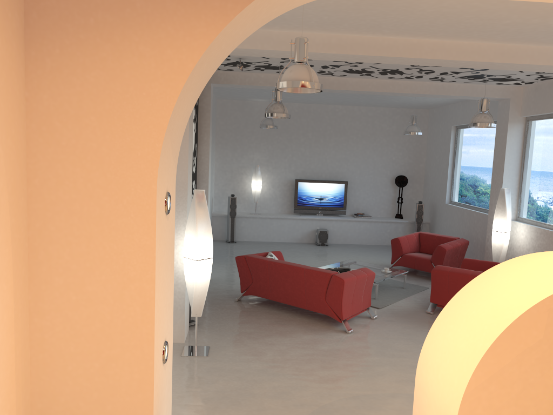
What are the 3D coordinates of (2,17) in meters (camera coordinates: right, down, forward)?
(-0.94, -0.66, 1.65)

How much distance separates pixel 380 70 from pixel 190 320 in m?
4.53

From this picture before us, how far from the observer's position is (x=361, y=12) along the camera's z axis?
4.36m

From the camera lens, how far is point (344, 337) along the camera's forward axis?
585cm

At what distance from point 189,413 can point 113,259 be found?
102 inches

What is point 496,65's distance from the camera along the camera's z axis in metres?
5.49

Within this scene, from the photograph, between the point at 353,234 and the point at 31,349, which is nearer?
the point at 31,349

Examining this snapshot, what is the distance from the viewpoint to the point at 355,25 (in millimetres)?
4805

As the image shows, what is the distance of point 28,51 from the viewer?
1.81m

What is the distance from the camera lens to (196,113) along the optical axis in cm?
764

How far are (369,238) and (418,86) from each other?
4.93 meters

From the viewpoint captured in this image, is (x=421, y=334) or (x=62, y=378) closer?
(x=62, y=378)

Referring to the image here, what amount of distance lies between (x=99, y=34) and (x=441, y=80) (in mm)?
7096

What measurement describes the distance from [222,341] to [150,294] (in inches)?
151

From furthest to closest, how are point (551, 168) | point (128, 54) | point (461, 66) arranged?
point (551, 168)
point (461, 66)
point (128, 54)

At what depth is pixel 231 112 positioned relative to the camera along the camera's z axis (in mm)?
12177

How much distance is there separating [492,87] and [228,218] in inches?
251

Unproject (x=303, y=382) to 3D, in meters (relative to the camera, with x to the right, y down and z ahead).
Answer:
(0.26, 1.70, 4.64)

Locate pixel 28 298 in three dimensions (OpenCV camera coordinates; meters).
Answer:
(-0.99, 0.36, 1.92)

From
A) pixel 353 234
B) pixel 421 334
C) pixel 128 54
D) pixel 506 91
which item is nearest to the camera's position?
pixel 128 54

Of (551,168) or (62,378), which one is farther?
(551,168)

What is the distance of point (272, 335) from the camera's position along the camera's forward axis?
5.81 m

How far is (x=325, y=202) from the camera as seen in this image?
1233 cm
